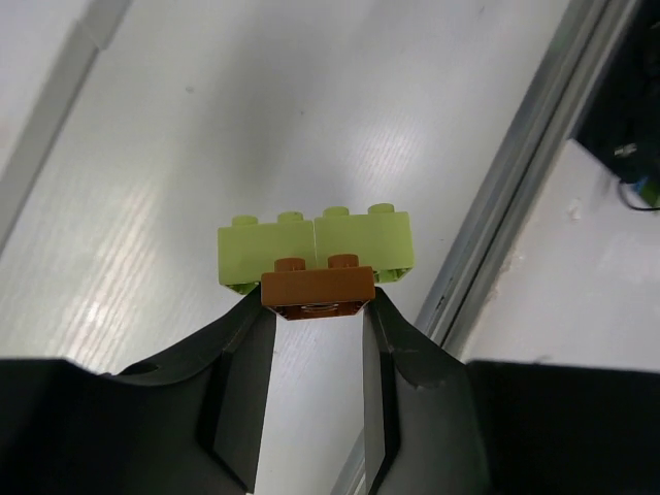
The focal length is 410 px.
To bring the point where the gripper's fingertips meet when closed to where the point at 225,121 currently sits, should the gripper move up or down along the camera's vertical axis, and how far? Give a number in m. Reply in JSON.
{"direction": "up", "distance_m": 0.089}

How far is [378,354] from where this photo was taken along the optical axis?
0.085 m

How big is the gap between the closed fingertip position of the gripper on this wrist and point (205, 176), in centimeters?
11.4

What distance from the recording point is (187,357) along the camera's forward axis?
8.2 centimetres

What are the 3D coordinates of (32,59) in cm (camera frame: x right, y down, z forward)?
(-14.0, -9.0, 18.8)

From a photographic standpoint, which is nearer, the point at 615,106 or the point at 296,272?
the point at 296,272

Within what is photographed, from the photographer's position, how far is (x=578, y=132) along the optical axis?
296 millimetres

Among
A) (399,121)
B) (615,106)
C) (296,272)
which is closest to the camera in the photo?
(296,272)

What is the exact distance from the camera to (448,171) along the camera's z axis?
0.276m

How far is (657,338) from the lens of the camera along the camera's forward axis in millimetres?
376

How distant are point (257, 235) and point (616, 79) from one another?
312mm

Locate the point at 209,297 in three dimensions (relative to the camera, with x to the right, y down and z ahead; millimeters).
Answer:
(-70, 27, 237)

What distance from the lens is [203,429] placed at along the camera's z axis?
6.9 cm

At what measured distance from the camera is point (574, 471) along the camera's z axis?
2.9 centimetres

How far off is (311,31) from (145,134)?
110 millimetres

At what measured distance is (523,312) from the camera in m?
0.311

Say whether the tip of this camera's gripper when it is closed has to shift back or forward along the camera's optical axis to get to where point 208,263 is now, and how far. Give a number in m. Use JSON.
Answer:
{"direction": "forward", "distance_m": 0.084}

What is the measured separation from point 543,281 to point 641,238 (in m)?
0.112

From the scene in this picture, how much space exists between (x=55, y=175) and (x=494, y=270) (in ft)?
0.924

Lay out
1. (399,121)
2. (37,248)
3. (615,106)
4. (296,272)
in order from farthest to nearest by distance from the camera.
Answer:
(615,106) > (399,121) > (37,248) > (296,272)

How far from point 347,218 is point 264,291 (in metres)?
0.039

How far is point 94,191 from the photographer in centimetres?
20.8

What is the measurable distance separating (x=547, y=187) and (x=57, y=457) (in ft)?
1.068

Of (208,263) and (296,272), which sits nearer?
(296,272)

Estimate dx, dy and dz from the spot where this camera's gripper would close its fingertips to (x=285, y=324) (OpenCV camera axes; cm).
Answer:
(-2.2, 2.9, 10.6)

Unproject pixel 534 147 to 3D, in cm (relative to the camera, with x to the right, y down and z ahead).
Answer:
(15.2, -7.7, 29.9)

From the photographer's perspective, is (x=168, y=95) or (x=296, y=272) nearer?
(x=296, y=272)
